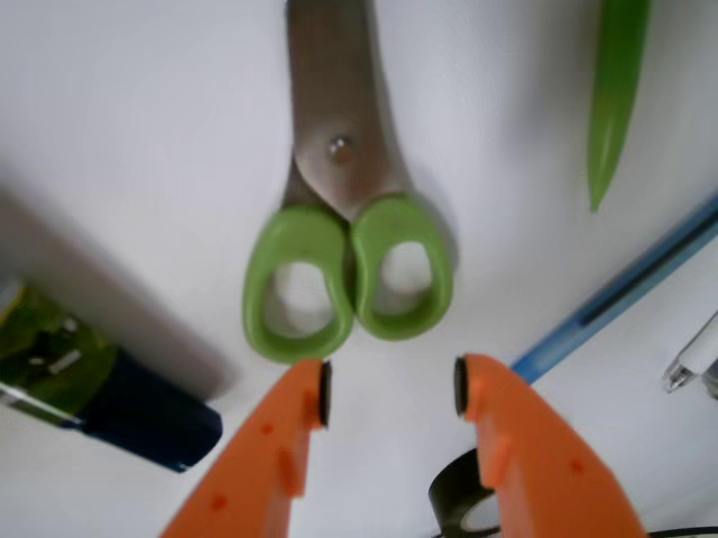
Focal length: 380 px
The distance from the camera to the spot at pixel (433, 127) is 3.1 inches.
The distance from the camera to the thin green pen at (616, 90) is 3.1 inches.
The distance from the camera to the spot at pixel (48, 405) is 2.8 inches.
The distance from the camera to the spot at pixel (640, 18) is 2.8 inches.
